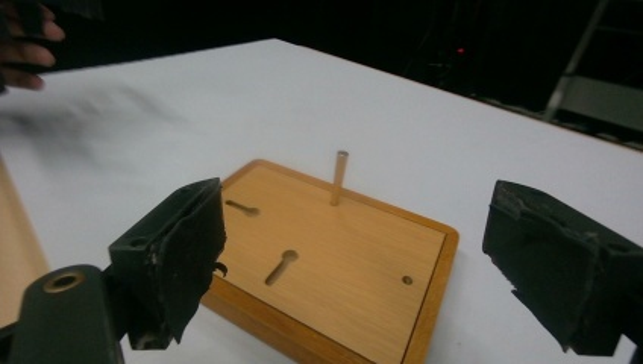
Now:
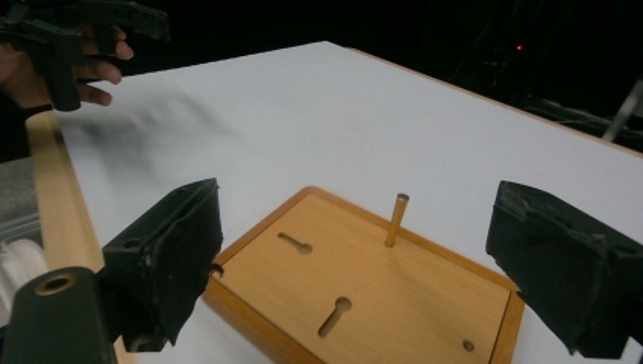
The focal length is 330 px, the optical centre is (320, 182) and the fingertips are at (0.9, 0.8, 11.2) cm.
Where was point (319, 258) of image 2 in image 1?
[266, 219]
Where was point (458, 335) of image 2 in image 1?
[398, 273]
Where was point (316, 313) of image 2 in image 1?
[263, 265]
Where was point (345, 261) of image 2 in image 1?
[291, 220]
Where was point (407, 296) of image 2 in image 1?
[351, 245]
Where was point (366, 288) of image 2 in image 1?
[312, 242]
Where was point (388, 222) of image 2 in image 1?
[332, 185]
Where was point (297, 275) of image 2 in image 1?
[245, 235]
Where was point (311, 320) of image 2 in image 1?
[258, 272]
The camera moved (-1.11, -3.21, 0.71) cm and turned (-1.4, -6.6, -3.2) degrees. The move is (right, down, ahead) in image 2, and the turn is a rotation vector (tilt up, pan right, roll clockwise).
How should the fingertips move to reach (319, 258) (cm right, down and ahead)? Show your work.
In image 1: (266, 219)
Lens distortion: small
With the camera's turn undone = (266, 219) rotated by (1.4, 6.6, 3.2) degrees = (303, 208)
Shift in y = 208 - 258 = -50 px
Pixels from centre = 208 - 182 = 26 px
Depth = (focal length × move down - pixels from centre × move ahead) / shift = (330 × (-3.21) - 26 × 0.71) / (-50) = (-1059.3 - 18.46) / (-50) = -1077.76 / (-50) = 21.6 cm
Right of the camera = (x - centre x) × depth / focal length = (319 - 320) × 21.6 / 330 = -0.1 cm
Down from the camera = (y - centre y) × depth / focal length = (258 - 182) × 21.6 / 330 = 5.0 cm
From the fingertips = (right, down, depth) - fingertips = (-0.1, 5.0, 21.6) - (0.9, 0.8, 11.2) = (-1.0, 4.2, 10.4) cm
Between the fingers? no
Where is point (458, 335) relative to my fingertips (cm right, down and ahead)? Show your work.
In image 1: (398, 273)
Lens distortion: small
With the camera's turn undone = (398, 273) rotated by (1.4, 6.6, 3.2) degrees = (434, 273)
Shift in y = 273 - 335 = -62 px
Pixels from centre = 273 - 182 = 91 px
Depth = (focal length × move down - pixels from centre × move ahead) / shift = (330 × (-3.21) - 91 × 0.71) / (-62) = (-1059.3 - 64.61) / (-62) = -1123.91 / (-62) = 18.1 cm
Right of the camera ≈ 7.7 cm
Down from the camera ≈ 8.5 cm
From the fingertips = (right, down, depth) - fingertips = (7.7, 8.5, 18.1) - (0.9, 0.8, 11.2) = (6.8, 7.7, 6.9) cm
Between the fingers? no
